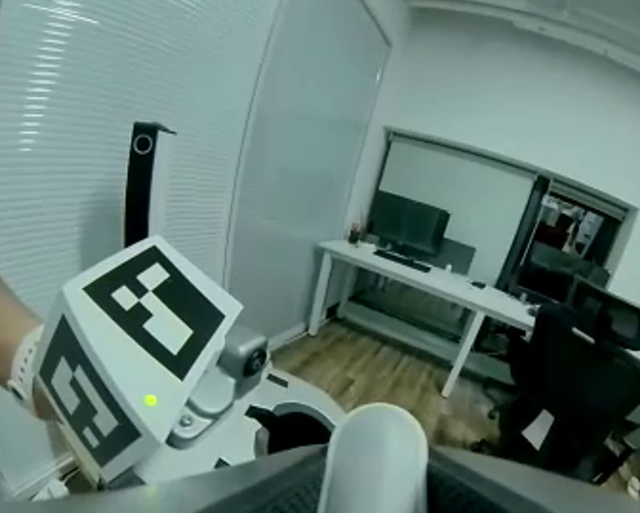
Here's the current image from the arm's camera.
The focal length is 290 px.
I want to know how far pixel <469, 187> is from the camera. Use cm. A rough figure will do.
226
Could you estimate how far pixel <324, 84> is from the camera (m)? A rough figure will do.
1.64
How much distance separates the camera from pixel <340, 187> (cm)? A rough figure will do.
220
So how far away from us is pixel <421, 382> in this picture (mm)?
1906
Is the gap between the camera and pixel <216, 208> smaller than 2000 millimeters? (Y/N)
Y
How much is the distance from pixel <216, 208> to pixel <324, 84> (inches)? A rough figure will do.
39
